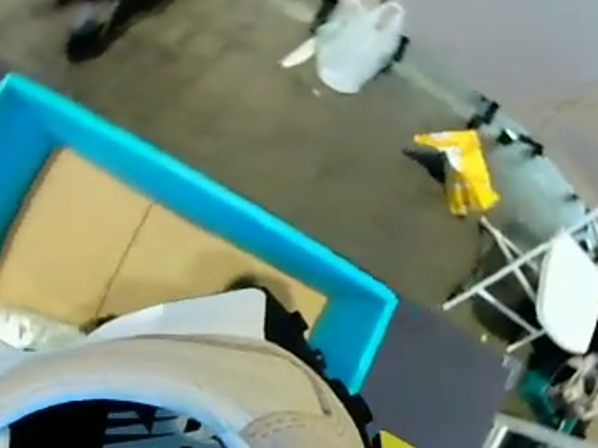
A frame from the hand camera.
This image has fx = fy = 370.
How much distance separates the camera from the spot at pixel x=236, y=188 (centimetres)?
roughly 117.4 cm
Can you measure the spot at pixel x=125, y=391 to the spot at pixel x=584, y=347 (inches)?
roughly 54.8 in
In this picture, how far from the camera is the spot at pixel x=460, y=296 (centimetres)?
roughly 125.5 cm
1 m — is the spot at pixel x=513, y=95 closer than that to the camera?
no
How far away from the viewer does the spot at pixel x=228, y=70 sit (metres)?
roughly 1.238 m
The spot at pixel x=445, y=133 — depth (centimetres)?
roughly 120.7 cm
